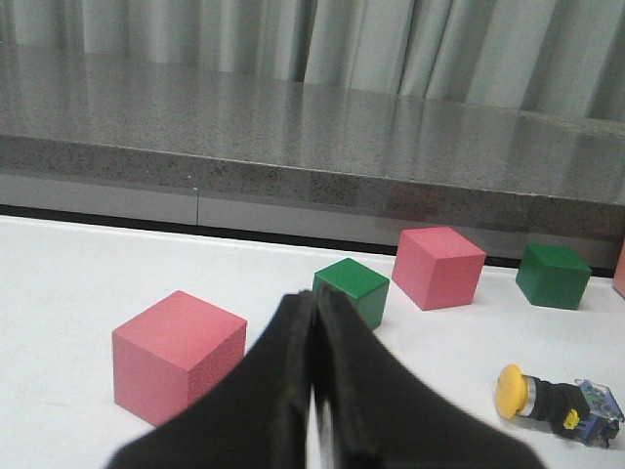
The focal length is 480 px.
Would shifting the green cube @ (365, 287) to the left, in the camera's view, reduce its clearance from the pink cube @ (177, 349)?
Yes.
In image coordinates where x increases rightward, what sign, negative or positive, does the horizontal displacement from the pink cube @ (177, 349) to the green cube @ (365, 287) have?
Positive.
